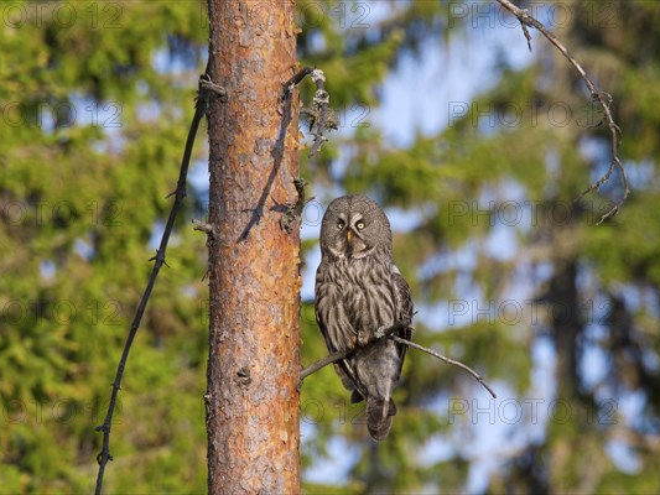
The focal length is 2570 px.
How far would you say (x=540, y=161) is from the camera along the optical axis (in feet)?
98.4

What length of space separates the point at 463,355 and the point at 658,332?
490 cm

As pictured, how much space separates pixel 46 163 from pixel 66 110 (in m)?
1.32

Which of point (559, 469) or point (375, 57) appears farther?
point (559, 469)

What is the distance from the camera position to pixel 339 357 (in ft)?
32.7

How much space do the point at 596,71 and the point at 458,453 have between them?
17.9 ft

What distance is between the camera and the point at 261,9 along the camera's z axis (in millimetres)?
9382

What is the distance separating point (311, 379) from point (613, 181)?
13463 mm

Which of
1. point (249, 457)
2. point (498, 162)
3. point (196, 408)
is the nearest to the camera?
point (249, 457)

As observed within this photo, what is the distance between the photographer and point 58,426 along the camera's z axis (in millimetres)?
20931

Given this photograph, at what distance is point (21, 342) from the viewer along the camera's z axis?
19243 mm

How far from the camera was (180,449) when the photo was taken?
2048 cm

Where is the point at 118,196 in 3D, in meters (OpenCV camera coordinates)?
(-1.67, -0.40, 20.23)

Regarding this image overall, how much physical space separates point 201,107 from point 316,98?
51.5 inches

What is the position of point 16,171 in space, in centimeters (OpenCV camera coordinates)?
(-238, -58, 1946)

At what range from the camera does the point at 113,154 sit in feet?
69.1

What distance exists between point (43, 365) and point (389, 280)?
633 cm

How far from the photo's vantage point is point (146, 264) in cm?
2018

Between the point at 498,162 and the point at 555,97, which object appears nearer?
the point at 498,162

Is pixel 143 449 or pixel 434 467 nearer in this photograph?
pixel 143 449

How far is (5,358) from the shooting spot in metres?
18.8

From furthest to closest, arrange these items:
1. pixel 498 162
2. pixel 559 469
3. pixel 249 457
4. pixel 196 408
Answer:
pixel 559 469, pixel 498 162, pixel 196 408, pixel 249 457

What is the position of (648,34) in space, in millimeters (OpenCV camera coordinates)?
(4233, -2841, 34170)
